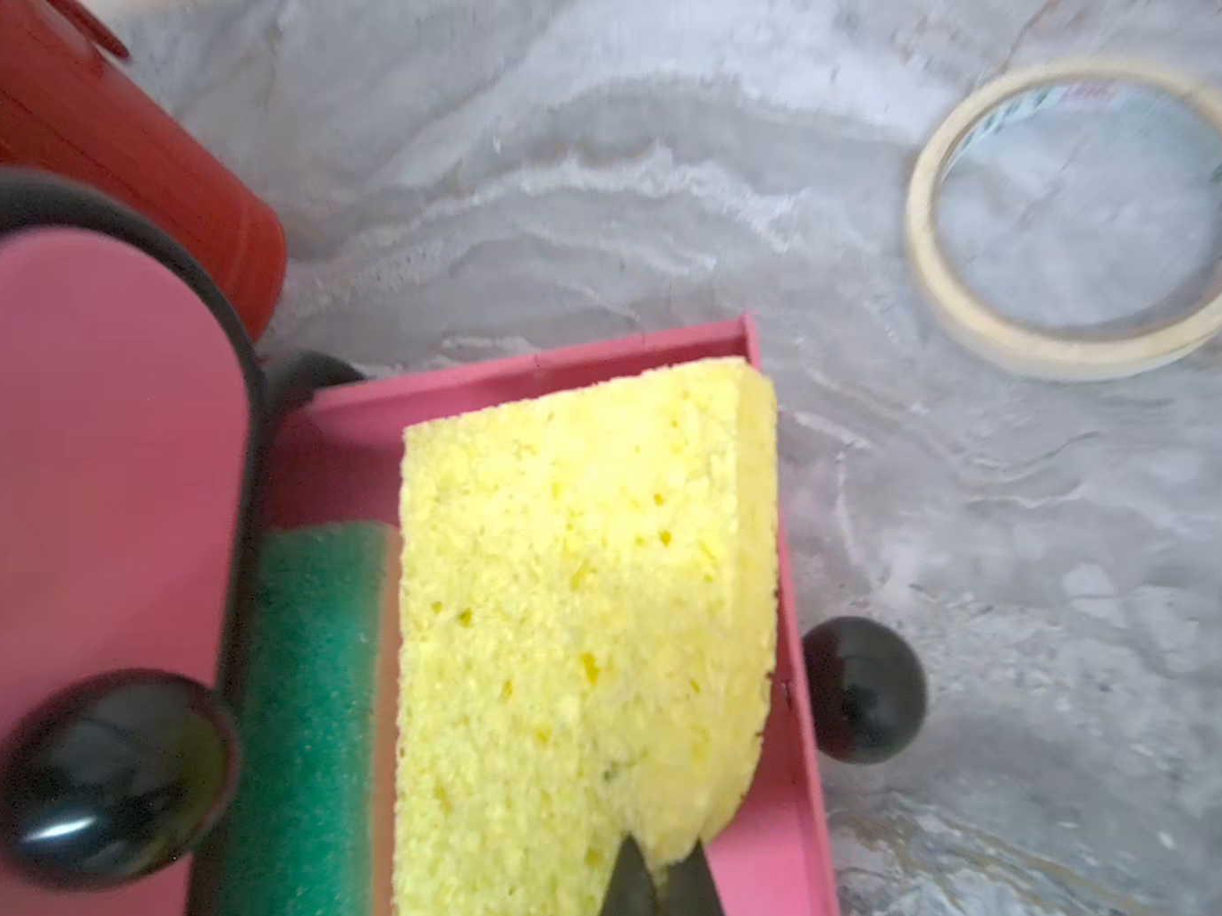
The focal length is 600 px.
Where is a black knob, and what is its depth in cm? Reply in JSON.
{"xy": [117, 768], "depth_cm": 9.0}
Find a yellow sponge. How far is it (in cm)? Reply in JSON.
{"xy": [587, 508], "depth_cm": 10.2}
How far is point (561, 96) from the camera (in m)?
0.233
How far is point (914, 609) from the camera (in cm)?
16.4
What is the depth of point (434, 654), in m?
0.112
